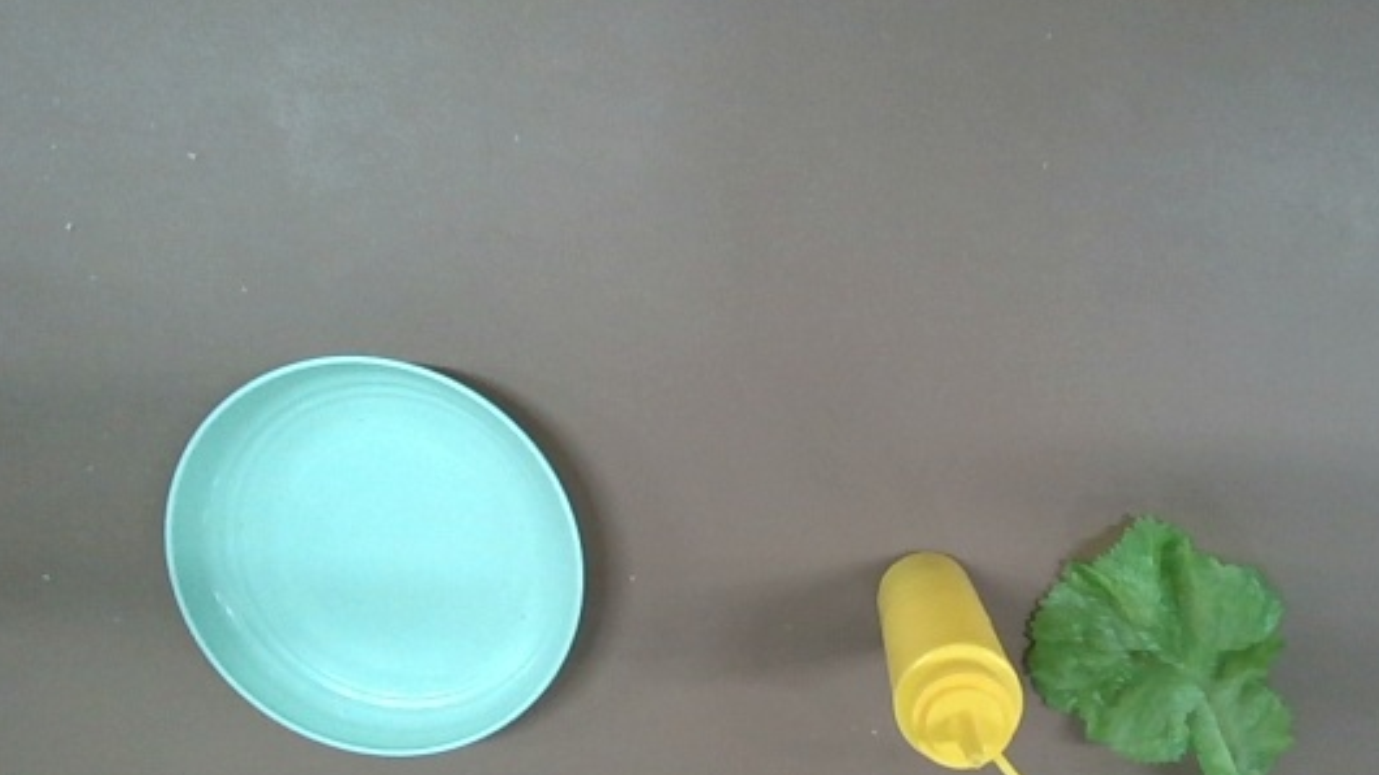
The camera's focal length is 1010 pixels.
Q1. Which is further into the scene, the lettuce leaf or the yellow squeeze bottle?
A1. the lettuce leaf

Q2. Width of the lettuce leaf please. (in centimetres)
A2. around 14.3 centimeters

Q3. How wide must the gripper open to fit around the mint-green plate? (in centimetres)
A3. around 19.7 centimeters

